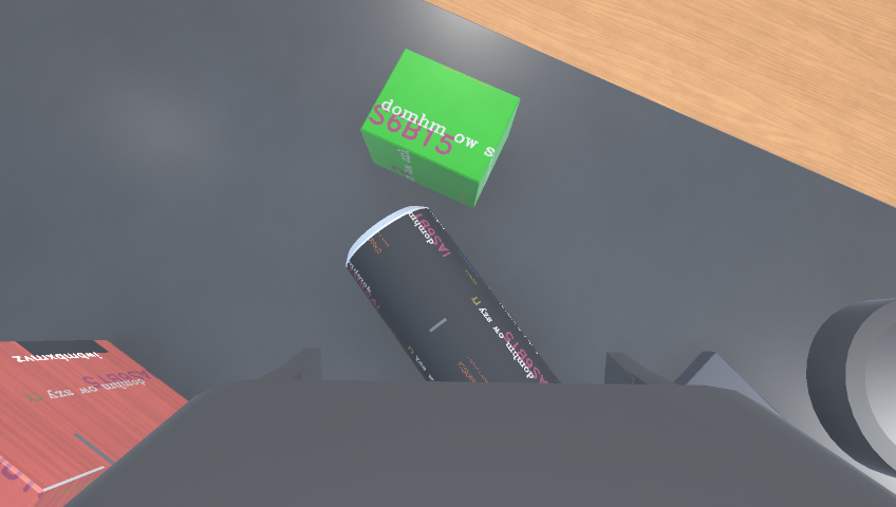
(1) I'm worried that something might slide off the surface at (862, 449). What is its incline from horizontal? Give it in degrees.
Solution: 90 degrees.
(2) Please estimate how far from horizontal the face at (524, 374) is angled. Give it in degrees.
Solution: 29 degrees.
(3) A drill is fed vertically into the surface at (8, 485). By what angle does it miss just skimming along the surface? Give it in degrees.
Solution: 90 degrees.
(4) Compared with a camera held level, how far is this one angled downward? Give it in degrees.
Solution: 79 degrees.
